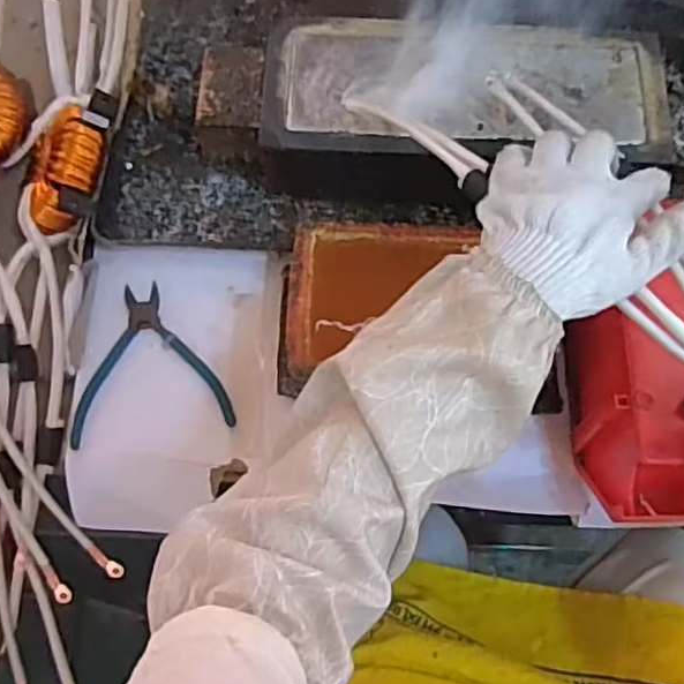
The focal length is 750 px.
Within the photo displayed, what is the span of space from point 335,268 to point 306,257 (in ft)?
0.09

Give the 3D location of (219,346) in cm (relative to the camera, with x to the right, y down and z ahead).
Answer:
(-10.0, 0.6, 64.1)

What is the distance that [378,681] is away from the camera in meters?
0.56

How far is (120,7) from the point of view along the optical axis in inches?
27.99

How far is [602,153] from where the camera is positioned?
1.472 ft

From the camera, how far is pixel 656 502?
50.6cm

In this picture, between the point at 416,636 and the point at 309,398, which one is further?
the point at 416,636

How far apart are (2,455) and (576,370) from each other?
46.4 cm

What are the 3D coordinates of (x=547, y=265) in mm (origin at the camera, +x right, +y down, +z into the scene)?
(110, -39, 394)

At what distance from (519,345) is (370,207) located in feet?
1.14

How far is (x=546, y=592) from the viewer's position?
65.9cm

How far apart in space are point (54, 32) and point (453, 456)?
0.56m

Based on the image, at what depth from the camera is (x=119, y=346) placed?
63.3cm

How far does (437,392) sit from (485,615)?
0.37 meters

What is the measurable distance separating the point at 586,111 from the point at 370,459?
0.42m

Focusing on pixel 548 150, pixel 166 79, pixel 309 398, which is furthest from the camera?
pixel 166 79

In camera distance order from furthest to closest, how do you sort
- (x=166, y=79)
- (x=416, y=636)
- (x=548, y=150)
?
(x=166, y=79)
(x=416, y=636)
(x=548, y=150)

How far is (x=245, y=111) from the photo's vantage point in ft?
2.12

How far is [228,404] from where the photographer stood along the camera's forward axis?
2.017ft

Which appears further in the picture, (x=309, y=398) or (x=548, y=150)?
(x=548, y=150)

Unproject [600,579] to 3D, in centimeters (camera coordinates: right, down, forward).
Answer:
(24.4, 22.4, 68.2)

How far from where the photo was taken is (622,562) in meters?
0.68
